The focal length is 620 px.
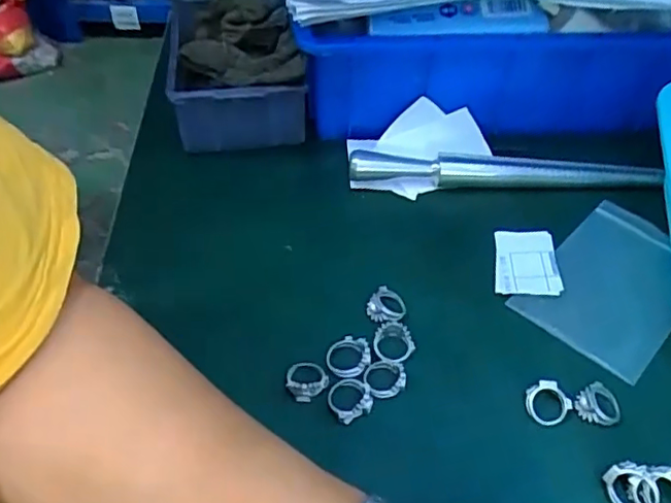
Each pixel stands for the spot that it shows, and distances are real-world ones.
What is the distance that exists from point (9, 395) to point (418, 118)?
0.308 m

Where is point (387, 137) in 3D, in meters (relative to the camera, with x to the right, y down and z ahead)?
(0.037, -0.082, 0.445)

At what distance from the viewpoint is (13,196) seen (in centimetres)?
23.4

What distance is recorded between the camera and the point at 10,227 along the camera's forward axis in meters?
0.224

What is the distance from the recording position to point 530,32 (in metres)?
0.411

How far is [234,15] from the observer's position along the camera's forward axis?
51.8 centimetres

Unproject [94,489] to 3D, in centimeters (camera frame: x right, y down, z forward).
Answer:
(-9.1, 9.0, 23.6)

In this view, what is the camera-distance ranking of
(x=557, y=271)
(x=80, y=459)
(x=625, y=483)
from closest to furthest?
(x=80, y=459) < (x=625, y=483) < (x=557, y=271)

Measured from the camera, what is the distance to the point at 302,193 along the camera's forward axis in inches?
17.47

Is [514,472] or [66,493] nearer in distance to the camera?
[66,493]

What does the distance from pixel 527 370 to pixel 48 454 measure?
22.8 centimetres

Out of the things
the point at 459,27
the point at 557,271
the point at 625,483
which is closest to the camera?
the point at 625,483

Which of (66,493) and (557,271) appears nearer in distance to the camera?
(66,493)

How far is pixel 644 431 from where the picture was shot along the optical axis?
0.307 meters

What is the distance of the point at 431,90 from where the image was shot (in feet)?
1.411

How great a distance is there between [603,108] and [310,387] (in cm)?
29.9

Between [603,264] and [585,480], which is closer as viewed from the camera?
[585,480]

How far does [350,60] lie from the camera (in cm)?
43.6

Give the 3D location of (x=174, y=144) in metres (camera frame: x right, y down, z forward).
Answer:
(-0.121, -0.081, 0.471)

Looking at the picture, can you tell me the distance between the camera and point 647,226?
40.5 cm

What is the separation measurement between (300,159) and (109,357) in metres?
0.233

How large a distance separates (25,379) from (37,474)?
0.127 ft

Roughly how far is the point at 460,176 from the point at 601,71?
0.405 feet
